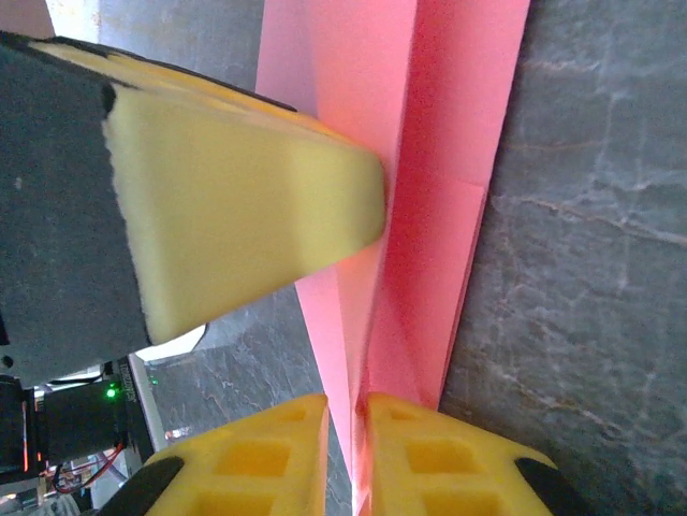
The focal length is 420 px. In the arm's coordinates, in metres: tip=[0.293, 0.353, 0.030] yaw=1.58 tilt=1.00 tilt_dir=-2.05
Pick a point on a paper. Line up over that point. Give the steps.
Paper: pixel (409, 75)
Going straight down, the gripper lands at: (349, 412)
Gap right in the image: about 0.016 m
Gap up in the image: about 0.069 m
Image right, in the arm's axes = (cos(yaw), sin(yaw)) = (cos(1.58), sin(1.58)) = (-0.009, 1.000)
Image up, in the arm's axes = (-sin(yaw), cos(yaw)) = (-1.000, -0.009)
Move = gap right * image right + gap up * image up = 0.016 * (-0.009, 1.000) + 0.069 * (-1.000, -0.009) = (-0.069, 0.015) m
Target = tip + move = (0.293, 0.353) + (-0.069, 0.015) = (0.224, 0.368) m
Distance to move = sqrt((-0.069)^2 + 0.015^2) = 0.071 m
Lined up already (within 0.02 m)? 0.071 >= 0.02, so no
